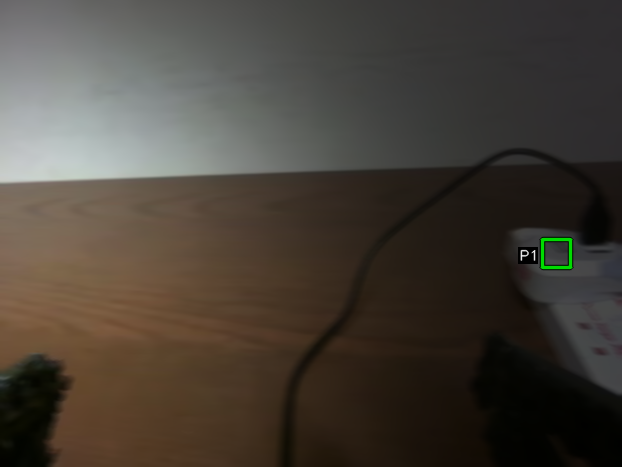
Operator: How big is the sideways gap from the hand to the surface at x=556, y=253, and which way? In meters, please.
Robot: Close to 0.210 m to the right.
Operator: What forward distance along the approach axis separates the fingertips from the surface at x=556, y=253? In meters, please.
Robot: Roughly 0.190 m ahead of the tips.
